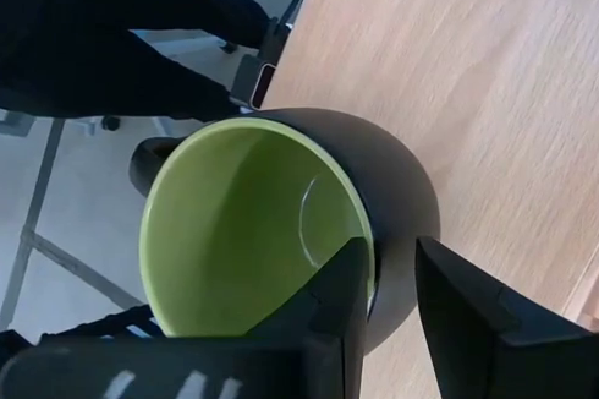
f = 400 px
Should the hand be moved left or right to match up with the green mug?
Left.
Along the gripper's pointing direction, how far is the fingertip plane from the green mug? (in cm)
6.2 centimeters.
